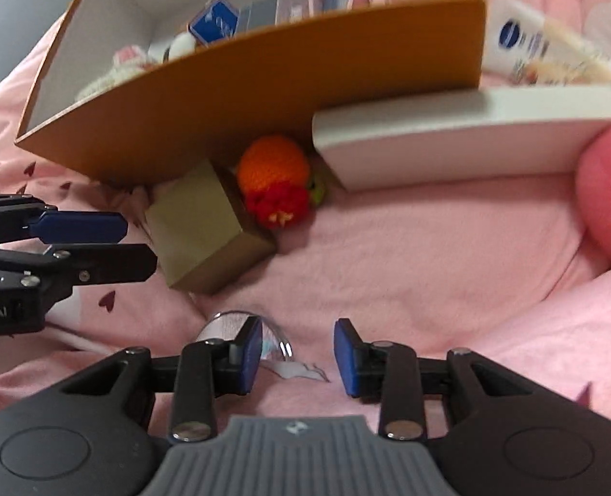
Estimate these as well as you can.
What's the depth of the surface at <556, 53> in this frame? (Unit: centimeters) 15.3 centimeters.
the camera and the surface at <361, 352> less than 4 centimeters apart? No.
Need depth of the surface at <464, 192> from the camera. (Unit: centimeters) 18.1 centimeters.
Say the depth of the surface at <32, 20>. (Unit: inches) 34.9 inches.
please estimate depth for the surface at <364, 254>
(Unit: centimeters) 19.1 centimeters.
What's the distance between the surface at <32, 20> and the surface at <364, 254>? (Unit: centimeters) 157.1 centimeters.
